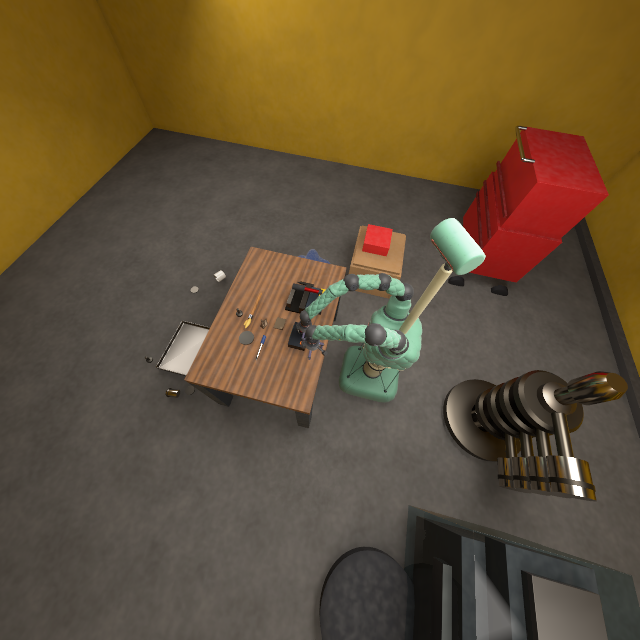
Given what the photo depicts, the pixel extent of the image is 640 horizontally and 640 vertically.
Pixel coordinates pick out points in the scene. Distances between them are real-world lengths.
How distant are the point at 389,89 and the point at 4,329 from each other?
500.0 cm

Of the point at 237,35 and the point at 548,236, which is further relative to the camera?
the point at 237,35

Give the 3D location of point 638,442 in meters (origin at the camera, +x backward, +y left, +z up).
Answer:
(-2.418, -2.872, -1.104)

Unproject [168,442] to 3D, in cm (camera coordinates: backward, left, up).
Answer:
(-225.3, 127.3, -102.9)

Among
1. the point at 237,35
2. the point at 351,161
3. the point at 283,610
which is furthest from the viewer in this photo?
the point at 351,161

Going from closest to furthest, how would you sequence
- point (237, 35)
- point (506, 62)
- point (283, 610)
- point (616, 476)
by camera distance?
1. point (283, 610)
2. point (616, 476)
3. point (506, 62)
4. point (237, 35)

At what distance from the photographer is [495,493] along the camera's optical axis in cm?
218.1

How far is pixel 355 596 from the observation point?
67.70 inches

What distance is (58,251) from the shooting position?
316.0 cm

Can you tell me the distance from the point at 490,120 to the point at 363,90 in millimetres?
1624

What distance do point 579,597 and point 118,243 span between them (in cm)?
463.4

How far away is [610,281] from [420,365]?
2694 millimetres

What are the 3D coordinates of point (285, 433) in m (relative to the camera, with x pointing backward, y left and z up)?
(-2.326, 0.299, -0.984)

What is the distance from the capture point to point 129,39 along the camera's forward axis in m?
3.51

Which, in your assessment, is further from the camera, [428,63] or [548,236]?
[428,63]

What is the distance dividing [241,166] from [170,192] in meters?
1.11

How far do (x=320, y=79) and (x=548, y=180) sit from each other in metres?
2.95

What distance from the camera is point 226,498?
6.843 ft

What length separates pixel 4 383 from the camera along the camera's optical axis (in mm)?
2422

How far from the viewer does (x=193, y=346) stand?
8.740ft

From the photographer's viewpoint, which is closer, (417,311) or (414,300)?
(417,311)

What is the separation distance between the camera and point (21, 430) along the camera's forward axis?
2.25 meters

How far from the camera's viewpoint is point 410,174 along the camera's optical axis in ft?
13.54
